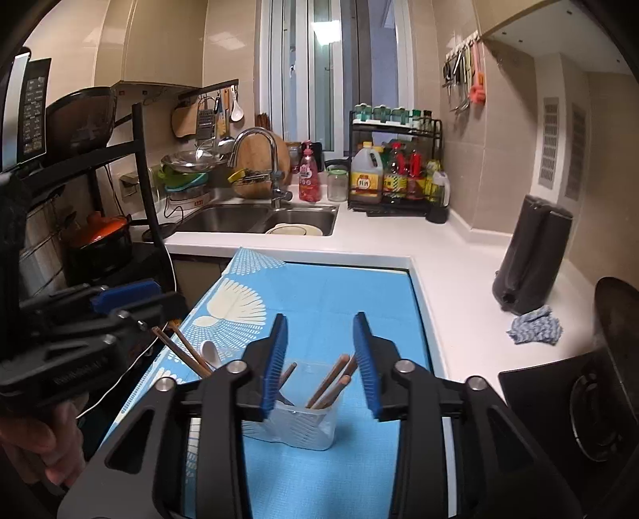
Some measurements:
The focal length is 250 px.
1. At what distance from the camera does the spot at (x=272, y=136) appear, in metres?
0.975 metres.
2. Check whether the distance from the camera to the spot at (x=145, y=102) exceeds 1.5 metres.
No.
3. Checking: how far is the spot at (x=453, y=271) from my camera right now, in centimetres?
56.8 centimetres.
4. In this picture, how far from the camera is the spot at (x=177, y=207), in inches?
38.4 inches.
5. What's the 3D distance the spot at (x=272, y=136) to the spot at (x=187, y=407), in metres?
1.105 metres.
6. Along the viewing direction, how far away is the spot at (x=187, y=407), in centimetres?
6.4 centimetres.
